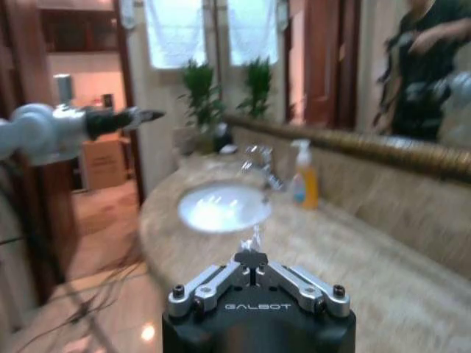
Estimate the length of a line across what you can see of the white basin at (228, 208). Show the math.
Physical size ≈ 33.4 cm
Edges: (178, 208), (270, 208)
Apparent size = 270 − 178 = 92 px
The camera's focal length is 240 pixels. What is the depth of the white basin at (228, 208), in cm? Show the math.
Distance = focal length × physical size / apparent size = 240 × 33.4 / 92 = 87.1 cm
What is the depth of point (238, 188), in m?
1.02
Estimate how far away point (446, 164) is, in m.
0.42
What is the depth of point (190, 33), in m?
1.71
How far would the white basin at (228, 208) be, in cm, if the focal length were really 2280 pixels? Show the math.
Distance = focal length × physical size / apparent size = 2280 × 33.4 / 92 = 827.7 cm
